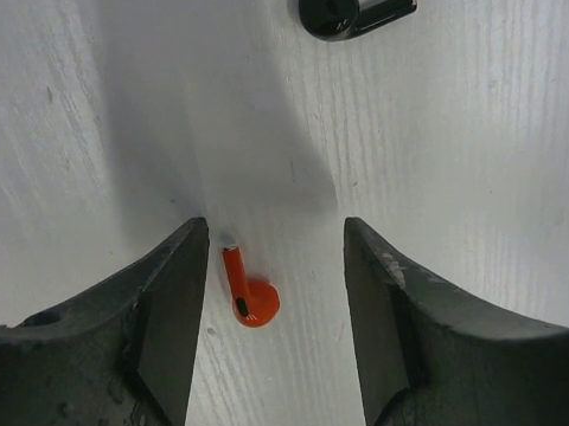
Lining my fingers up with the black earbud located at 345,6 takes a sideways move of 1.9 cm right.
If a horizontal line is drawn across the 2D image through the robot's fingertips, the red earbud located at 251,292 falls below it.
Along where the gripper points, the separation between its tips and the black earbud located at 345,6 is 2.7 cm.
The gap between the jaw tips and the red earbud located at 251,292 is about 2.8 cm.
